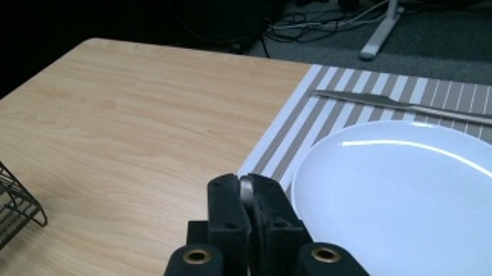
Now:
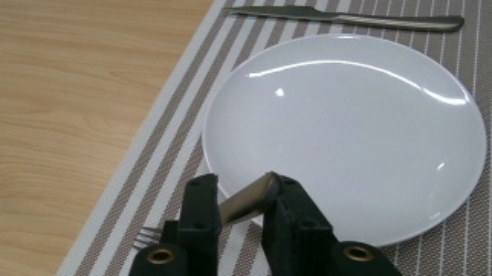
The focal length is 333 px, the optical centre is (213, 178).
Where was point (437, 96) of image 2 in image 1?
out of view
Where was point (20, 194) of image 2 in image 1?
[128, 219]
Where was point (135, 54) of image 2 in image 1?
[230, 118]
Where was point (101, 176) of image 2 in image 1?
[197, 213]
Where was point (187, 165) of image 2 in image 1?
hidden
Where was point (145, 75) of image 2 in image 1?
[239, 136]
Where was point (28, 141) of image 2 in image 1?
[136, 177]
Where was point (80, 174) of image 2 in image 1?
[179, 210]
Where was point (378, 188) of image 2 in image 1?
[449, 256]
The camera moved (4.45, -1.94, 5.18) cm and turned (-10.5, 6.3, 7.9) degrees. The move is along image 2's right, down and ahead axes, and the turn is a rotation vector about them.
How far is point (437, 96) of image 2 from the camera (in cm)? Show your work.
Same point in image 1: out of view, so can't triangulate
Depth by eye ≈ 25.9 cm
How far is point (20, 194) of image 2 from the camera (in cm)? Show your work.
Same point in image 1: (128, 219)
Lens distortion: small
Corrected for the turn = (128, 219) rotated by (10.5, -6.3, -7.9) degrees = (91, 172)
Disparity in x = 91 - 20 = 71 px
Pixels from centre = 91 - 213 = -122 px
Depth = (focal length * move right - pixels from centre * move ahead) / disparity = (333 * 4.45 - (-122) * 5.18) / 71 = (1481.85 - (-631.96)) / 71 = 2113.81 / 71 = 29.8 cm
